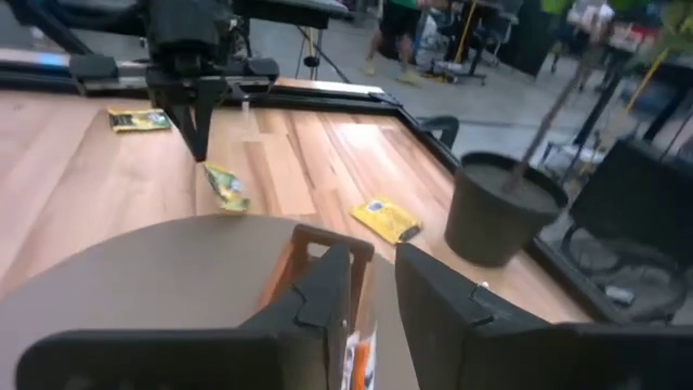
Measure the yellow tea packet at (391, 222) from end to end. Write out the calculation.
Real size ≈ 7.1 cm
Endpoints: (365, 204), (412, 237)
Apparent size = √((412 - 365)² + (237 - 204)²) = 57 px
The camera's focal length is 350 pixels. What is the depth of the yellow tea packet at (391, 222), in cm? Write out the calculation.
Distance = focal length · real size / apparent size = 350 · 7.1 / 57 = 43.6 cm
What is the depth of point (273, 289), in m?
0.258
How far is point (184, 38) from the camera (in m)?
0.298
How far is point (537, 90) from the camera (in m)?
5.034
